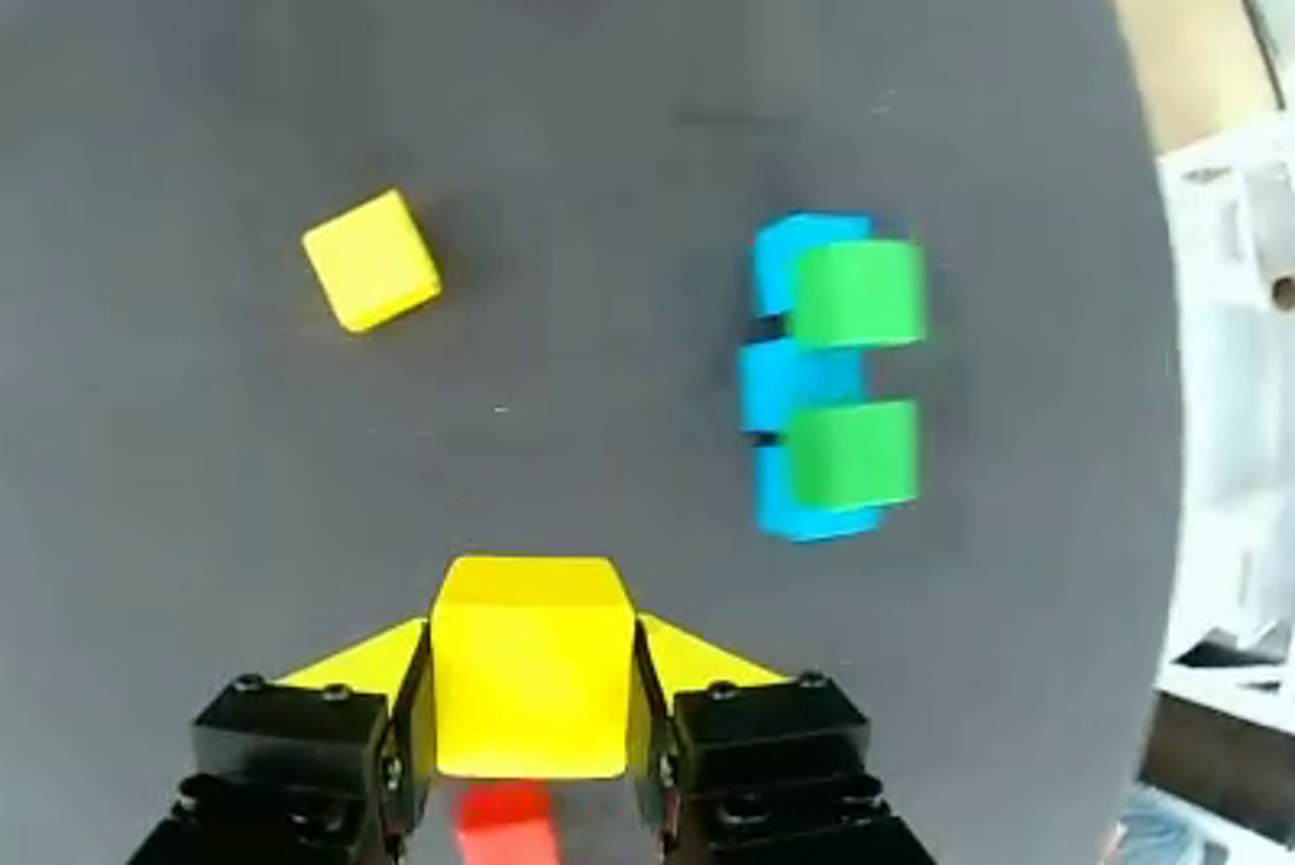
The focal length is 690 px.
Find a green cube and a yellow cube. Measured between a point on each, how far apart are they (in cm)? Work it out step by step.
Green cube: pixel (846, 451), depth ≈ 17.7 cm
Yellow cube: pixel (373, 264), depth ≈ 18.8 cm
Offset across the image ≈ 14.2 cm
Depth offset = 18.8 − 17.7 = 1.1 cm
Distance = √(offset across the image² + depth offset²) = √(14.2² + 1.1²) = 14.2 cm
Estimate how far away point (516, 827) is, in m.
0.189
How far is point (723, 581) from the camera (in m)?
0.231
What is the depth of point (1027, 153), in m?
0.258
